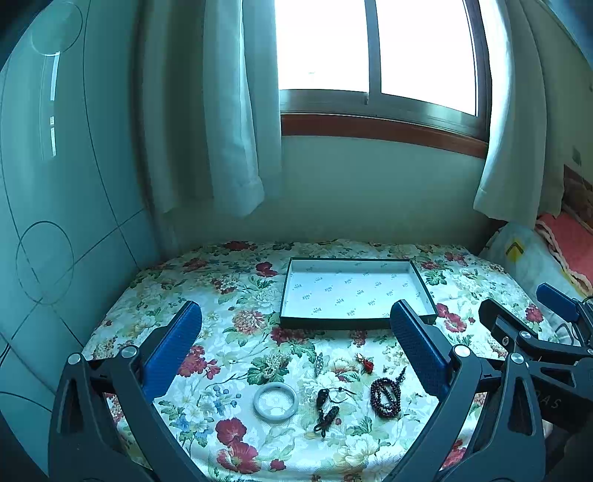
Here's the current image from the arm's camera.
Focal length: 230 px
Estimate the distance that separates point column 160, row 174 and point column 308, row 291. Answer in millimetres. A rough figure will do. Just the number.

548

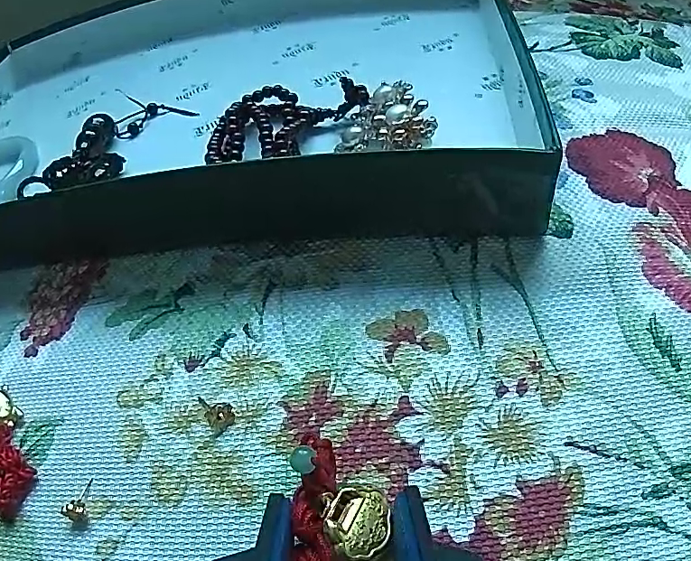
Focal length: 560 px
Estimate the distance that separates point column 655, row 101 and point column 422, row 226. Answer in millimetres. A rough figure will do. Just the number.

146

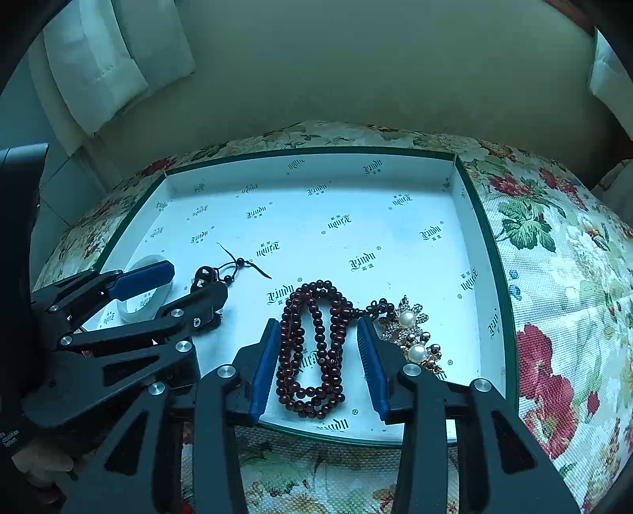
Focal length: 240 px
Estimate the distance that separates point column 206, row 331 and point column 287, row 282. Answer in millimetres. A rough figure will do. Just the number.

67

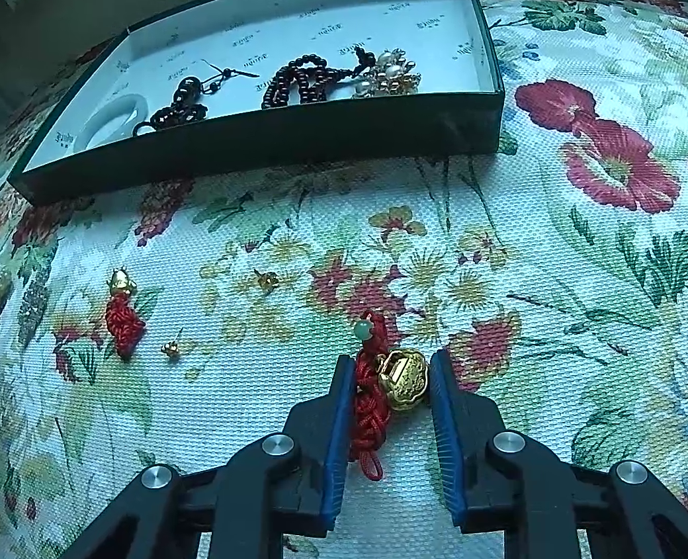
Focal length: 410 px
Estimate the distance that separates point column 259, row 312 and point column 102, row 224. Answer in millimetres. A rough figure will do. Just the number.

132

